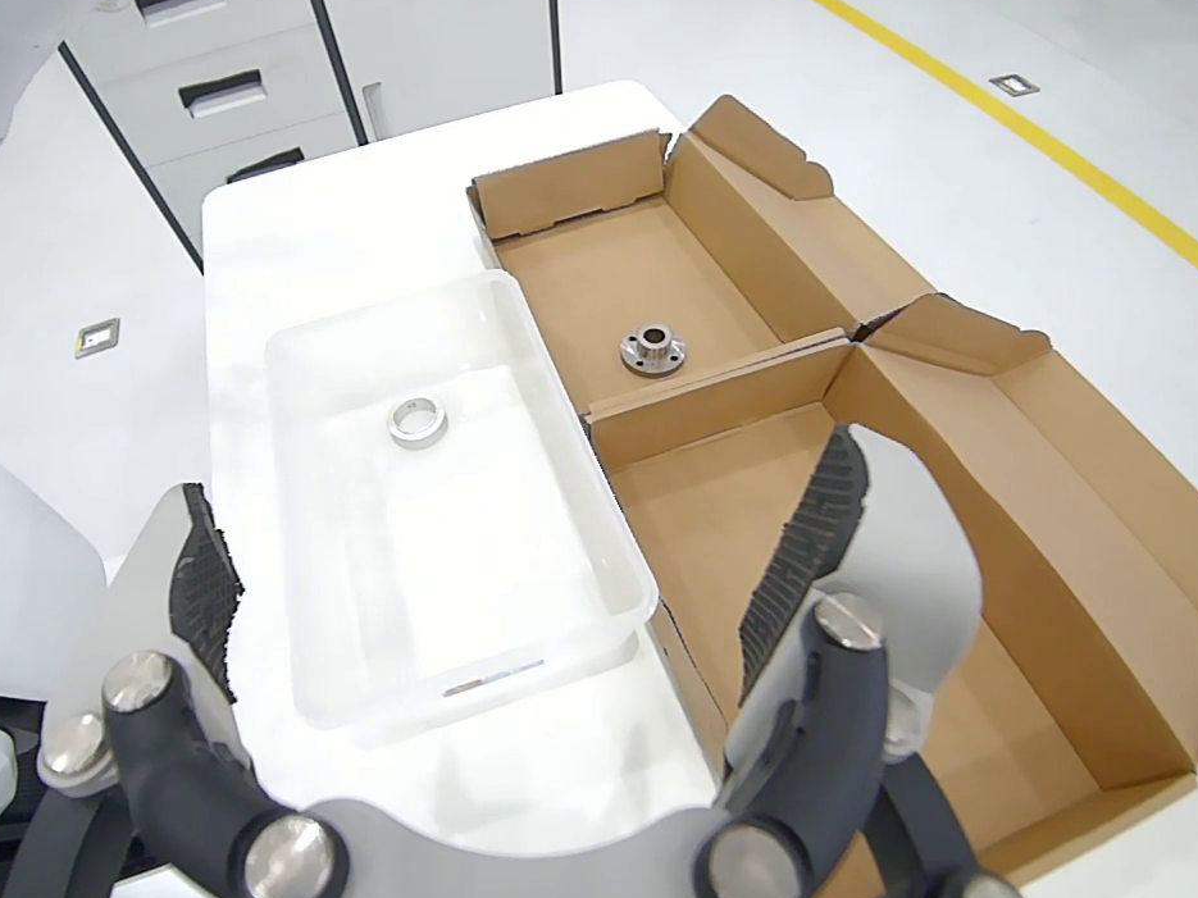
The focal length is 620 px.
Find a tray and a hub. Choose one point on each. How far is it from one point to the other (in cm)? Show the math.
Tray: at (581, 437), depth ~ 38.8 cm
Hub: at (650, 350), depth ~ 52.7 cm
Offset across the image ~ 10.3 cm
Depth offset = 52.7 - 38.8 = 13.9 cm
Straight-line distance = sqrt(offset across the image**2 + depth offset**2) = sqrt(10.3**2 + 13.9**2) = 17.3 cm
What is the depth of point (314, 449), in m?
0.515
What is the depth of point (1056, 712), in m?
0.350
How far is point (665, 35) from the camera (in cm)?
234.0
